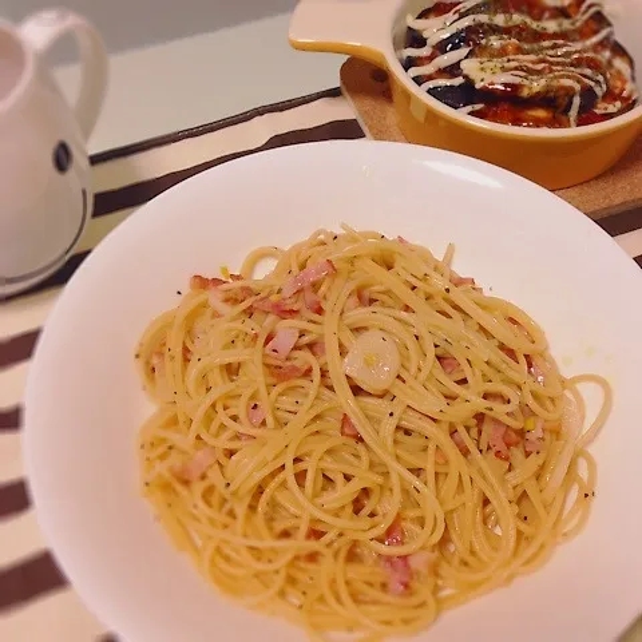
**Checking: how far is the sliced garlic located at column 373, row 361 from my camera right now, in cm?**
43.7 centimetres

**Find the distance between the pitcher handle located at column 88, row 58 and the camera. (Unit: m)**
0.441 metres

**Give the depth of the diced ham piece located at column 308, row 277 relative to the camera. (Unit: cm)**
45.3 centimetres

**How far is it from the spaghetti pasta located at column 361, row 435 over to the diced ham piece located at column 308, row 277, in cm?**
6.5 centimetres

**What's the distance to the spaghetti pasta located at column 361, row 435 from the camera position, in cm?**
42.6 centimetres

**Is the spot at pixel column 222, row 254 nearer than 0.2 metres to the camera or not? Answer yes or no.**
No

